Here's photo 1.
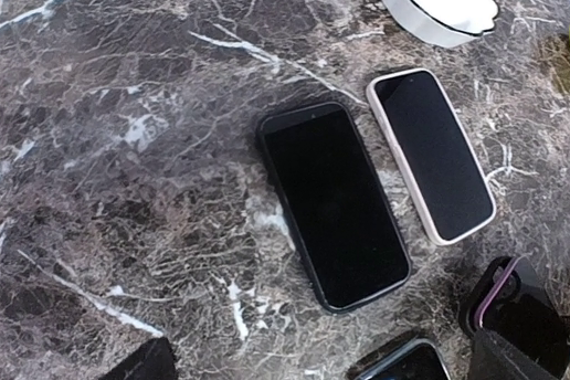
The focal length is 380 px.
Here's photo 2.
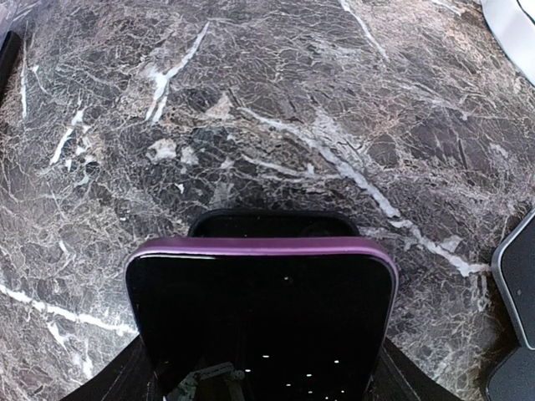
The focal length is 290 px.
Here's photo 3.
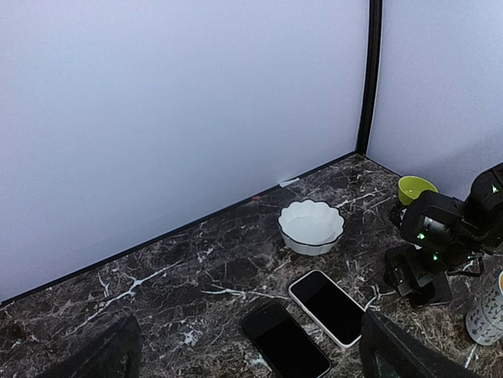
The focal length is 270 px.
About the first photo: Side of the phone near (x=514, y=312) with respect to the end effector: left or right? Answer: Confirmed: right.
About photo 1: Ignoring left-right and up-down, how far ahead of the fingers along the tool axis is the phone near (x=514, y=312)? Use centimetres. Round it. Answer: 12 cm more.
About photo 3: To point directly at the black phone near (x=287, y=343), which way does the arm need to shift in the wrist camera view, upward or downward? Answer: The answer is down.
